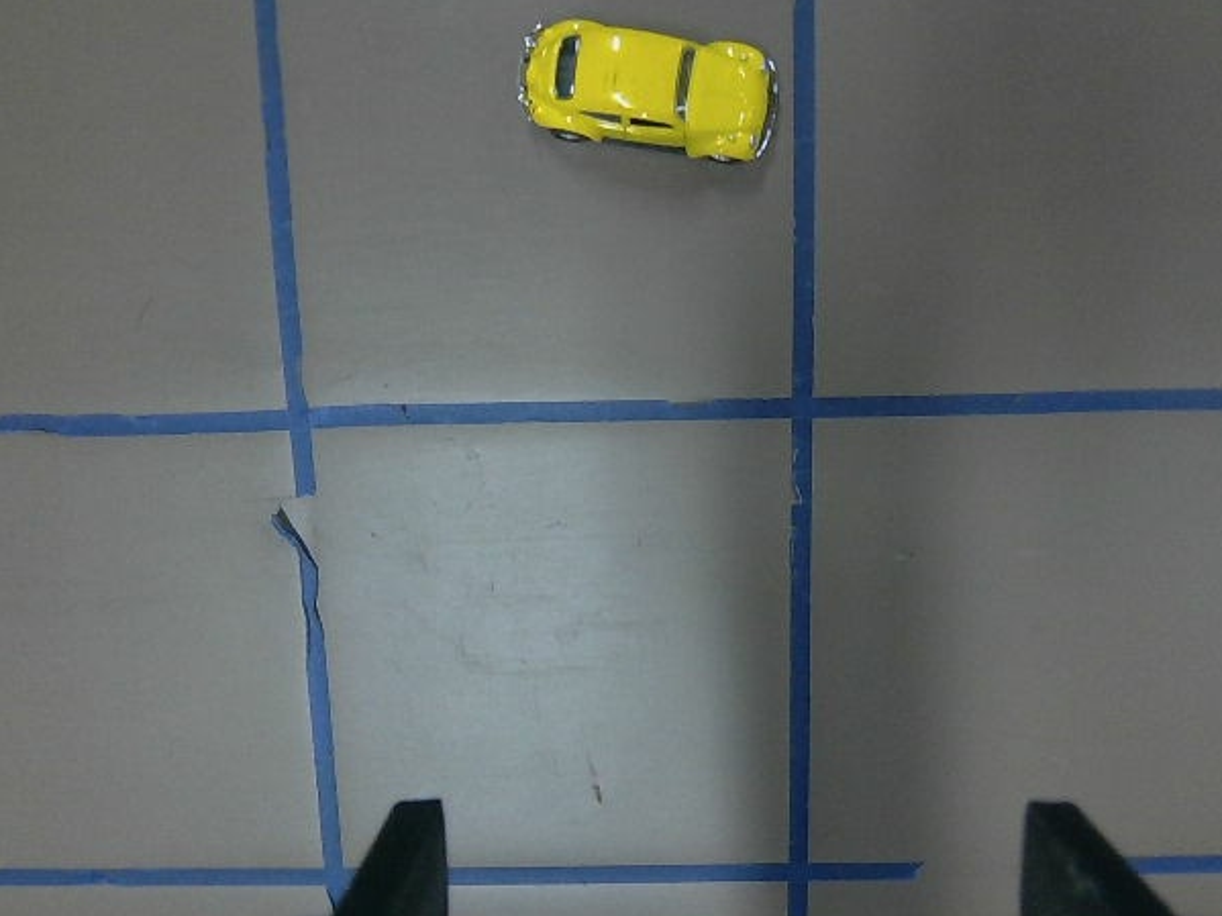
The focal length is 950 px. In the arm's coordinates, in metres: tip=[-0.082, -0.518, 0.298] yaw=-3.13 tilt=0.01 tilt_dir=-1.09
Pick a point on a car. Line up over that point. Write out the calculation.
Car: pixel (596, 82)
Spot straight below the gripper: (686, 536)
Offset right in the image ~ -0.037 m
Offset up in the image ~ 0.203 m
Image right, in the arm's axes = (cos(yaw), sin(yaw)) = (cos(-3.13), sin(-3.13)) = (-1.000, -0.012)
Image up, in the arm's axes = (-sin(yaw), cos(yaw)) = (0.012, -1.000)
Move = offset right * image right + offset up * image up = -0.037 * (-1.000, -0.012) + 0.203 * (0.012, -1.000) = (0.039, -0.203) m
Goal = tip + move = (-0.082, -0.518) + (0.039, -0.203) = (-0.043, -0.721) m
Distance to move = sqrt(0.039**2 + (-0.203)**2) = 0.207 m
Already lined up (within 0.02 m)? 0.207 >= 0.02, so no
